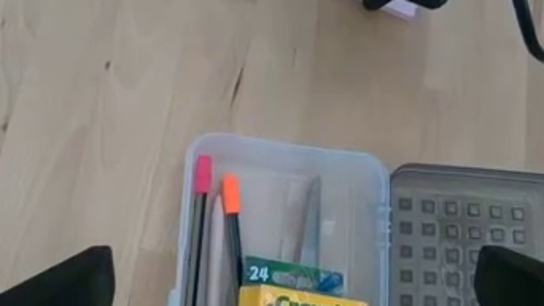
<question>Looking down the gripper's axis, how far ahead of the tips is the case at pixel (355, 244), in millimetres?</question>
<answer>Approx. 218 mm.</answer>
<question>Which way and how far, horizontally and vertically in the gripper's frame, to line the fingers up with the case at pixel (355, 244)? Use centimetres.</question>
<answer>6.3 cm to the right, 9.7 cm down.</answer>
